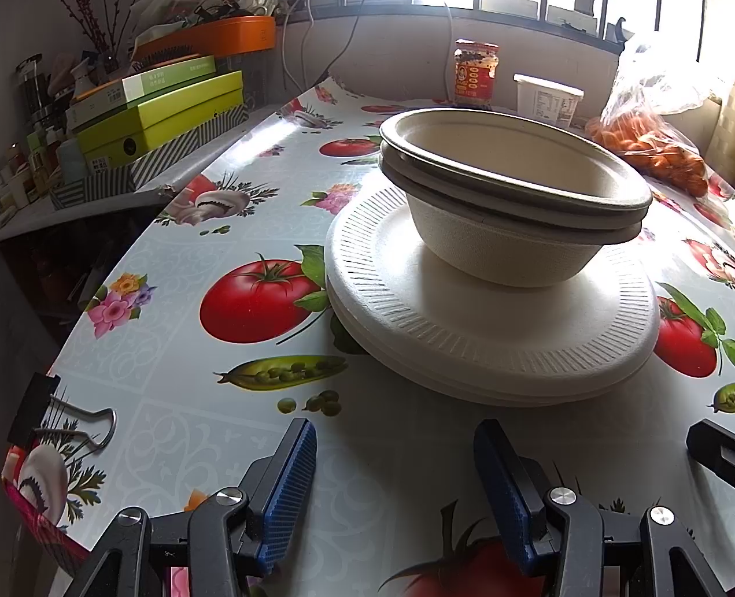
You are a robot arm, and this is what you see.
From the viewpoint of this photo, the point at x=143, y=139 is 36.1 cm away.
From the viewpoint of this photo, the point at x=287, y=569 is 8.6 cm away.
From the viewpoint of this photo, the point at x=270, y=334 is 16.7 cm away.
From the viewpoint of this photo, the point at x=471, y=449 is 11.7 cm away.
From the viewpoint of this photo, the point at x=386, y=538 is 9.5 cm away.
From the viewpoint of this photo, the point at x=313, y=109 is 50.0 cm away.
